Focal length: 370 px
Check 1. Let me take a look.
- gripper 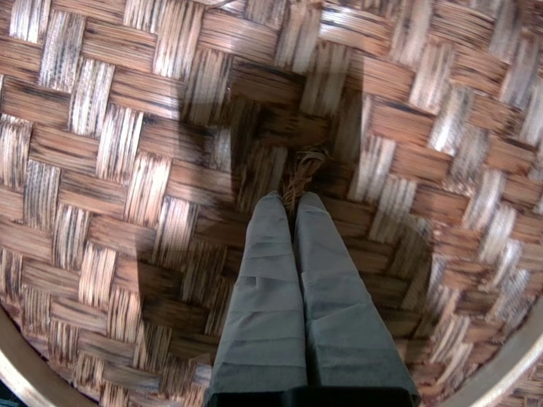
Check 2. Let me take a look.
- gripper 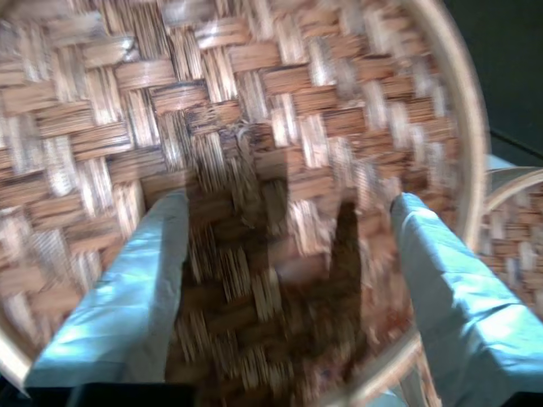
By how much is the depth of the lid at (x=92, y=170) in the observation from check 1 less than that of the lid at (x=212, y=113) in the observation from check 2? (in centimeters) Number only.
4.7

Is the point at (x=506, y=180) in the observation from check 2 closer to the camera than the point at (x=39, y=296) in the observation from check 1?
no

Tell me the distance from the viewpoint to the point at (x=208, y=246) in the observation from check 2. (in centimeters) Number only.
17.8

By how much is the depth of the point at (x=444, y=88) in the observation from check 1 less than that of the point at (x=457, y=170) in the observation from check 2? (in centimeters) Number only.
8.0

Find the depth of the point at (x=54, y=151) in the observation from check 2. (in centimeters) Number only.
16.2

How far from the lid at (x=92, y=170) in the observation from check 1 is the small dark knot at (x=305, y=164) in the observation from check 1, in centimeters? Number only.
7.5

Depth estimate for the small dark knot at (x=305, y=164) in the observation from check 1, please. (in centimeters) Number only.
13.1

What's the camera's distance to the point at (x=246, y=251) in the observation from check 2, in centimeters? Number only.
18.3

